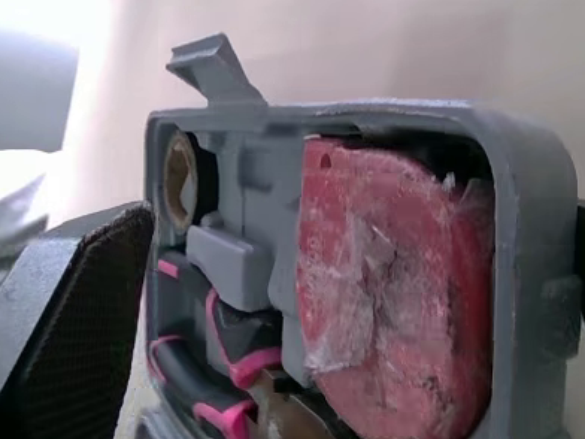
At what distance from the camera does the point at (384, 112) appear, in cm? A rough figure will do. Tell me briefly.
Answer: The point at (384, 112) sits about 10 centimetres away.
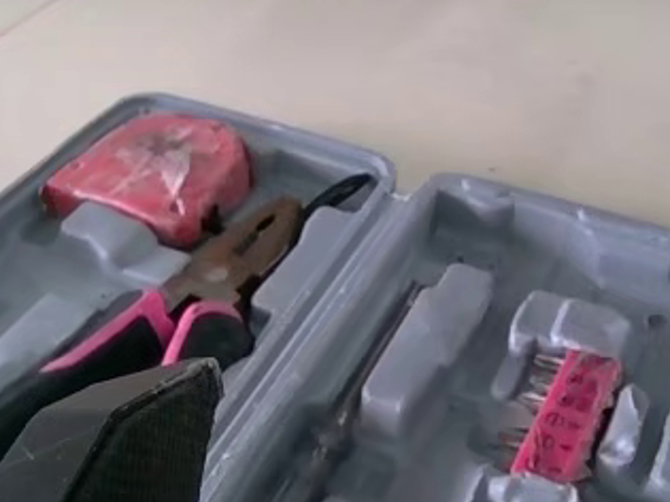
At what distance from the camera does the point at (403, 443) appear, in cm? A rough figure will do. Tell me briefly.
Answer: The point at (403, 443) sits about 23 centimetres away.
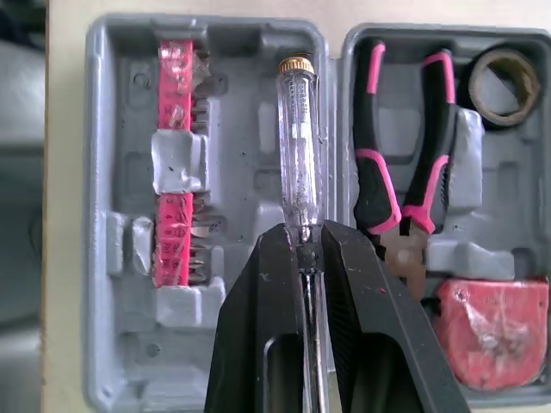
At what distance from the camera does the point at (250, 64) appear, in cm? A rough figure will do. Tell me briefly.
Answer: The point at (250, 64) sits about 18 centimetres away.
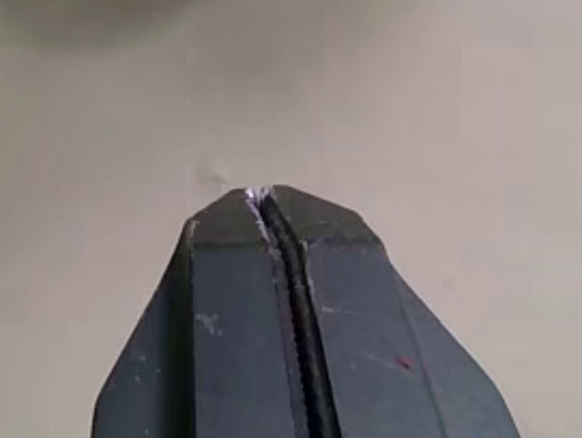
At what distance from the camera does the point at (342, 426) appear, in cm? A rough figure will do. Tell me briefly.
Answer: The point at (342, 426) sits about 6 centimetres away.
